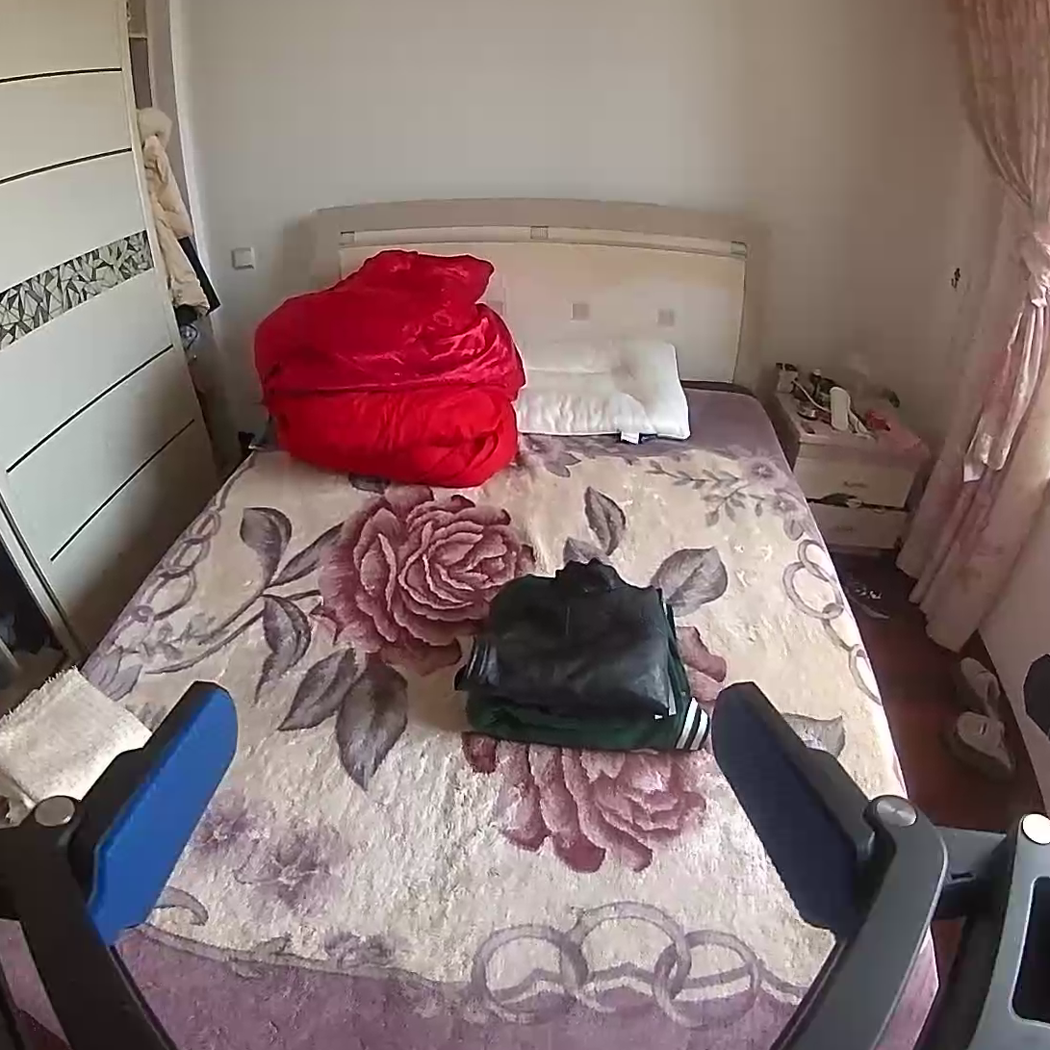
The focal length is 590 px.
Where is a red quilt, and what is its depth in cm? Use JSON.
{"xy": [391, 370], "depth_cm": 125.6}
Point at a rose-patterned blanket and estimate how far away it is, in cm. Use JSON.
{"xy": [371, 822], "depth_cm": 68.4}
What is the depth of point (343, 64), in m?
1.451
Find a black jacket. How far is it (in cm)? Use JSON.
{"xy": [578, 639], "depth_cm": 79.8}
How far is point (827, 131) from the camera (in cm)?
131.6
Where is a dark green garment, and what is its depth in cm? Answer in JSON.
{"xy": [564, 726], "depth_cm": 76.4}
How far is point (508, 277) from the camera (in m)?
1.705
